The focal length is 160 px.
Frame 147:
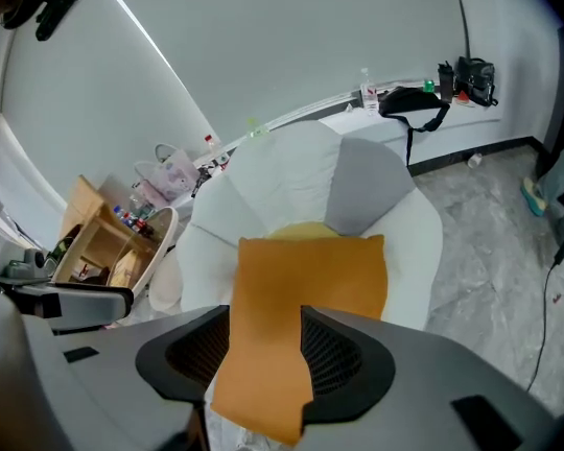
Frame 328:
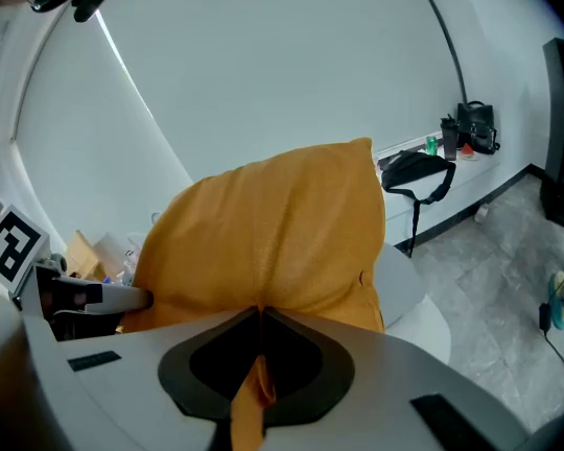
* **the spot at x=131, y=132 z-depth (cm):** 52.9
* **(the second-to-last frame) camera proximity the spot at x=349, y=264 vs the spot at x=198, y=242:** spot at x=349, y=264
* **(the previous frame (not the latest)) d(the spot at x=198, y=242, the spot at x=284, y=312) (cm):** 40.3
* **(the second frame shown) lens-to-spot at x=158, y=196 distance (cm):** 74.5
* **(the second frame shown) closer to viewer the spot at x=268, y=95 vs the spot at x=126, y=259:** spot at x=268, y=95
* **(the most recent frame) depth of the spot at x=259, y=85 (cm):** 50.3
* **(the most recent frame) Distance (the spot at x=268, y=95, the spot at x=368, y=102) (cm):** 43.8
